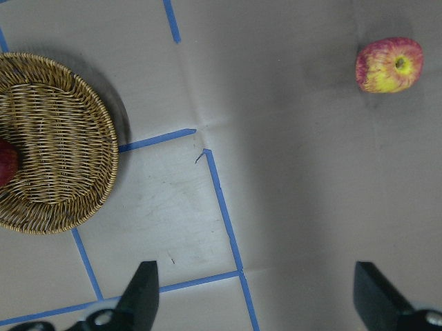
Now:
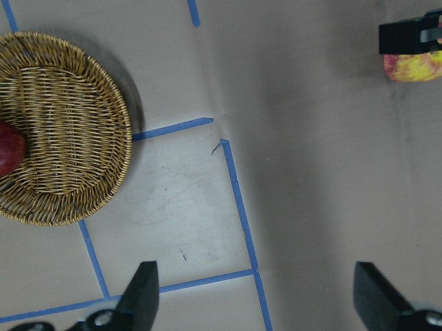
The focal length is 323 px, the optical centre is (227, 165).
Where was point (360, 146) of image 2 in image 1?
[337, 153]
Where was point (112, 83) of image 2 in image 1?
[98, 99]
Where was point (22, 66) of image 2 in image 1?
[13, 83]
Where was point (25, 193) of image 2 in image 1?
[19, 203]
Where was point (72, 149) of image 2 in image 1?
[63, 160]
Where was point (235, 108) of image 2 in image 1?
[217, 119]
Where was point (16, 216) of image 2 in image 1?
[11, 225]
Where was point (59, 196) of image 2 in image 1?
[52, 206]
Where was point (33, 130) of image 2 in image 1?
[25, 144]
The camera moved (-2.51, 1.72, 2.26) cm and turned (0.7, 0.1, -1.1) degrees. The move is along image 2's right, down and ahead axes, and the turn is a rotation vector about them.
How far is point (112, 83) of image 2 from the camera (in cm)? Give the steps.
Same point in image 1: (98, 99)
Lens distortion: small
Corrected for the turn = (98, 99) rotated by (-0.7, -0.1, 1.1) degrees = (99, 101)
Shift in y = 101 - 83 = 18 px
Pixels from centre = 101 - 165 = -64 px
Depth = (focal length * move down - pixels from centre * move ahead) / shift = (323 * 1.72 - (-64) * 2.26) / 18 = (555.56 - (-144.64)) / 18 = 700.2 / 18 = 38.9 cm
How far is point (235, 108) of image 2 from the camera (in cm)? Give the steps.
Same point in image 1: (217, 119)
Lens distortion: small
Corrected for the turn = (217, 119) rotated by (-0.7, -0.1, 1.1) degrees = (217, 123)
Shift in x = 217 - 235 = -18 px
Pixels from centre = 217 - 227 = -10 px
Depth = (focal length * move right - pixels from centre * move ahead) / shift = (323 * (-2.51) - (-10) * 2.26) / (-18) = (-810.73 - (-22.6)) / (-18) = -788.13 / (-18) = 43.8 cm
